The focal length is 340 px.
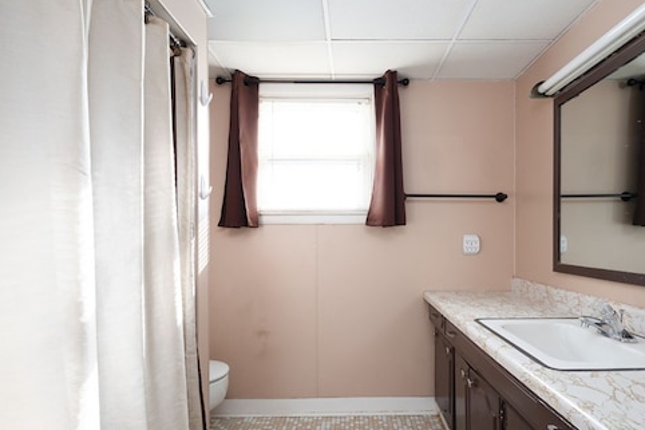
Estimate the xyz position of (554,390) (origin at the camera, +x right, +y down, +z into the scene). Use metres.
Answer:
(0.57, 0.43, 0.78)

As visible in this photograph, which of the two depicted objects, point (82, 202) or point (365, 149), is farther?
point (365, 149)

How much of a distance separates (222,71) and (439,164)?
63.0 inches

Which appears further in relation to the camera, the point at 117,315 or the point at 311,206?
the point at 311,206

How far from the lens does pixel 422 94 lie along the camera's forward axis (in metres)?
2.41

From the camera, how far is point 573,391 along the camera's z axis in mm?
763

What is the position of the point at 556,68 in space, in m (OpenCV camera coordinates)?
(1.31, -0.81, 1.88)

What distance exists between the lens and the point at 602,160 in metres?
1.47

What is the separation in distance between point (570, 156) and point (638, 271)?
2.34 feet

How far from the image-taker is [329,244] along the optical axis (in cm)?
238

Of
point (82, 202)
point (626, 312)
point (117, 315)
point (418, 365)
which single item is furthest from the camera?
point (418, 365)

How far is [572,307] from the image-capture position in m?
1.61

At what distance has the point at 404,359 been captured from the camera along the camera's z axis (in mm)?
2286

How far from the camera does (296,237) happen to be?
7.85ft

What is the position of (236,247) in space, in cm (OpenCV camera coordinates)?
(-58, 23, 241)

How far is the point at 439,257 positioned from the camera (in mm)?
2328

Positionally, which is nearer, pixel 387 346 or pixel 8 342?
pixel 8 342

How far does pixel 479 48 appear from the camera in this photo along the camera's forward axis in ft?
6.55

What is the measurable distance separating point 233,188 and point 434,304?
4.86 ft

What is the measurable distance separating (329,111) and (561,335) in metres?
1.92

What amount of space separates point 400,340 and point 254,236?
1.24 m

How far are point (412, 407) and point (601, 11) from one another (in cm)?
243

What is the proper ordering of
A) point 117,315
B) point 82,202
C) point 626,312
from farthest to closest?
point 626,312, point 117,315, point 82,202
